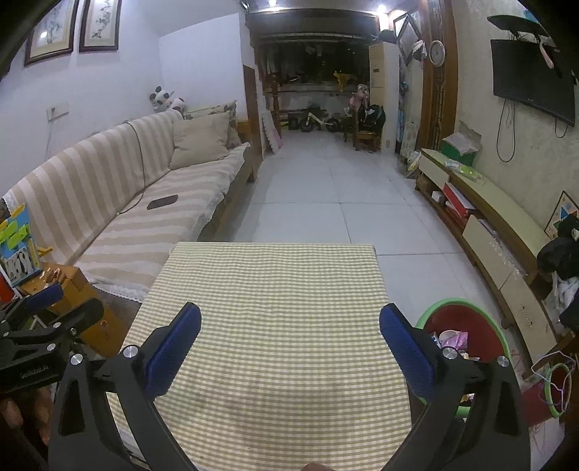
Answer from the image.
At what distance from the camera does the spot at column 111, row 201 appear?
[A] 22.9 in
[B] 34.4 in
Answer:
B
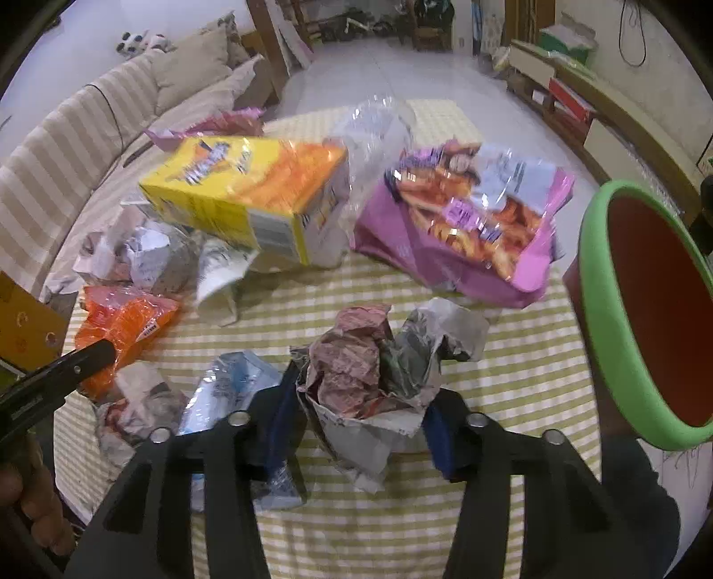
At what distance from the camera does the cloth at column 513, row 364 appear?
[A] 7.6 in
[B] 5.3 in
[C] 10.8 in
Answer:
B
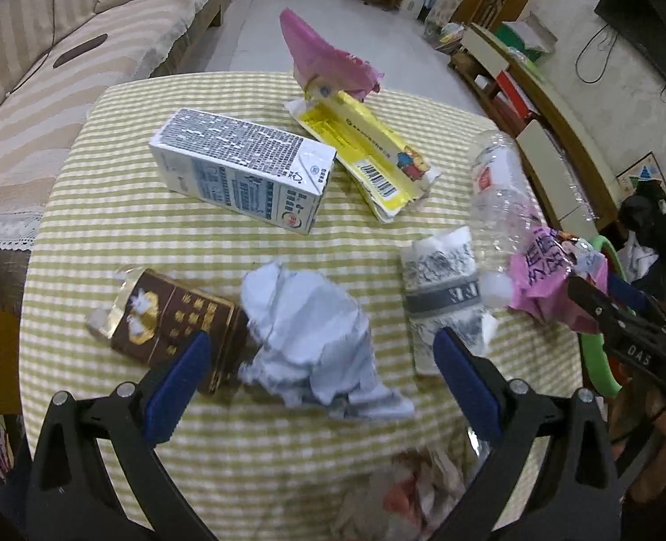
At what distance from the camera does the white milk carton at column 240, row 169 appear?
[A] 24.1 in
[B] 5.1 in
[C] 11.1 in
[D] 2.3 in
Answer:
B
